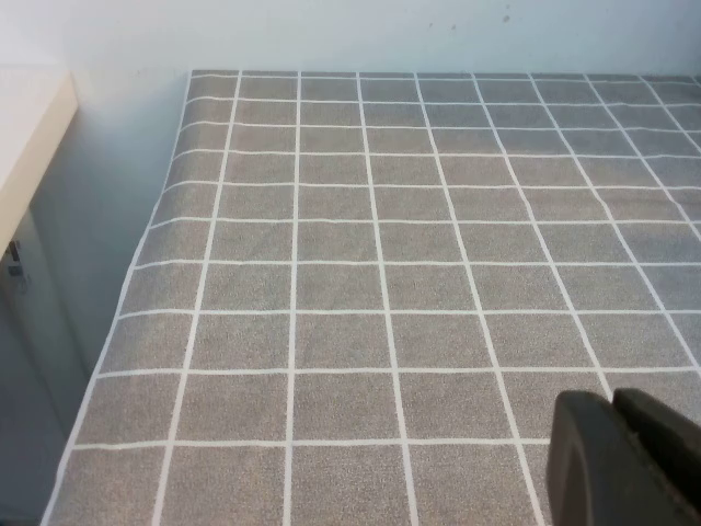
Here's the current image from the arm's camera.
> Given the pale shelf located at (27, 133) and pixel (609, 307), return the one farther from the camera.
pale shelf located at (27, 133)
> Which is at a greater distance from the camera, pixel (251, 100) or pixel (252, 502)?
pixel (251, 100)
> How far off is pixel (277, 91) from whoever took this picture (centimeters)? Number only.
56.1
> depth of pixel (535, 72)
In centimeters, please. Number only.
61.5
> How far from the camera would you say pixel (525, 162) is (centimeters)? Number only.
49.1
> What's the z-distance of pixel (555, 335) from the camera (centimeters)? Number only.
35.3
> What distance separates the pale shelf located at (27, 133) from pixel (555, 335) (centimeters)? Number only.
39.2
